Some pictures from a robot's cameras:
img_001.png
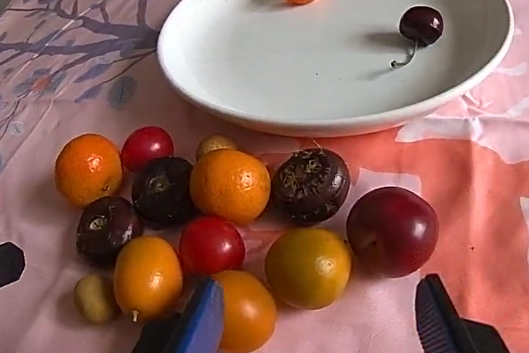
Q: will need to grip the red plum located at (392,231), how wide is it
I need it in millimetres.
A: 41mm
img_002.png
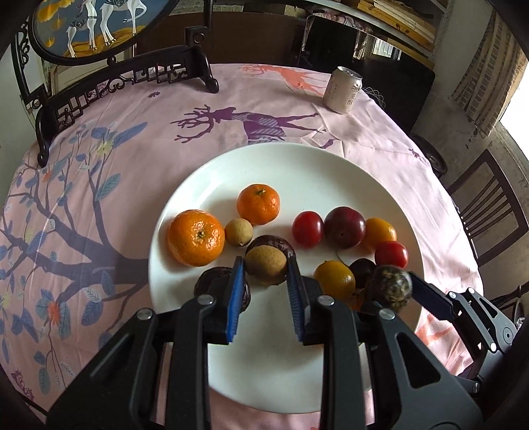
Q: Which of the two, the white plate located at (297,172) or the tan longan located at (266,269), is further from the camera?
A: the white plate
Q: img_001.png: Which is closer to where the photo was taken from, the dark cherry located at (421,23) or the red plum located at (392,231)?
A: the red plum
